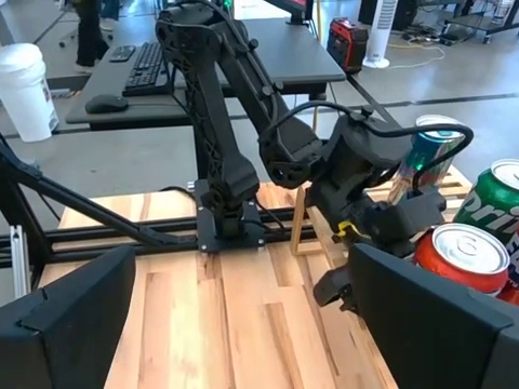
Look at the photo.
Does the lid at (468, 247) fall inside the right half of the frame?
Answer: yes
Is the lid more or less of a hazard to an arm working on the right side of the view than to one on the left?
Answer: more
